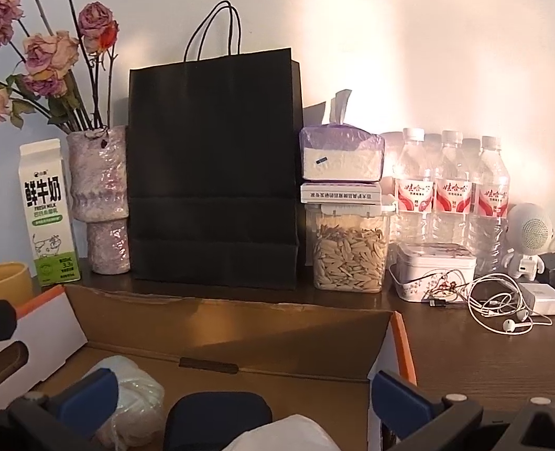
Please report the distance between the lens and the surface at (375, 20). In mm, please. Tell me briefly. From the viewpoint of this photo, the surface at (375, 20) is 536 mm away.
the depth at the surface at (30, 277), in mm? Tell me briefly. The camera is separated from the surface at (30, 277) by 403 mm.
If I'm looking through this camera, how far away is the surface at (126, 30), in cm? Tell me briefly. Looking through the camera, the surface at (126, 30) is about 59.9 cm away.
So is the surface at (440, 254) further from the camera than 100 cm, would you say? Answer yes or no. No.
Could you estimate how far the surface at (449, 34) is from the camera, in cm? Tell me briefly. The estimated depth of the surface at (449, 34) from the camera is 51.9 cm.
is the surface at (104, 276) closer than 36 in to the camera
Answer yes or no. Yes.
